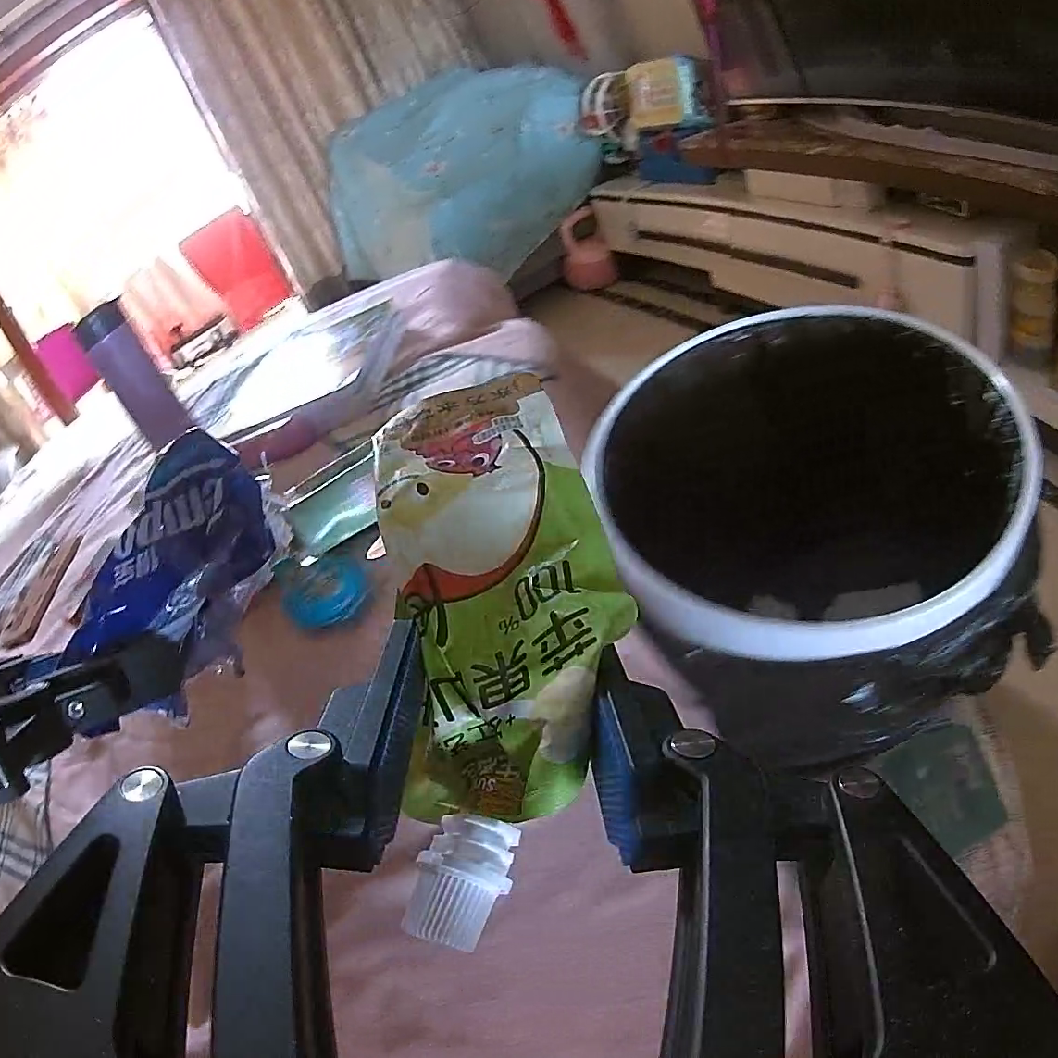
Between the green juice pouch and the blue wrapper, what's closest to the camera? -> The green juice pouch.
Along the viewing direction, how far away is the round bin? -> Around 292mm.
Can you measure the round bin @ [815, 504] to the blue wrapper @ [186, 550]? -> Around 310mm.
